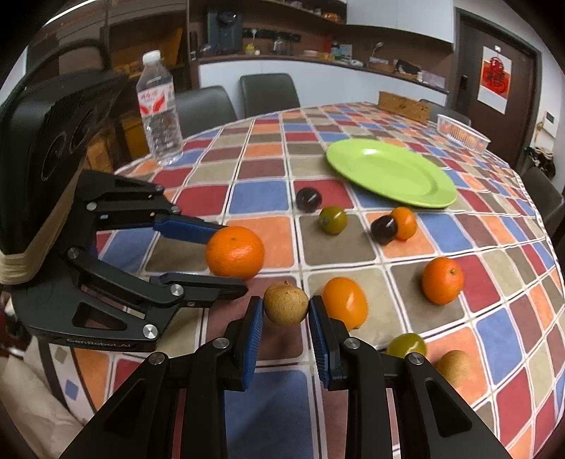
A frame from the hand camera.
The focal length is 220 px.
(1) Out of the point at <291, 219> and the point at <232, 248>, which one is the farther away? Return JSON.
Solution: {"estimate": "point at <291, 219>"}
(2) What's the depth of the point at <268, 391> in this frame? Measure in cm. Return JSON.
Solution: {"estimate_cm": 11.1}
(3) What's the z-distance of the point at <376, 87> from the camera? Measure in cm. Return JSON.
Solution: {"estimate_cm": 149.0}
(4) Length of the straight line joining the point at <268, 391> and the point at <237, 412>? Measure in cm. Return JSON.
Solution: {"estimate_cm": 2.5}
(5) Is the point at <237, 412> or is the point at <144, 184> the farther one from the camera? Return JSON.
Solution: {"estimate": "point at <144, 184>"}
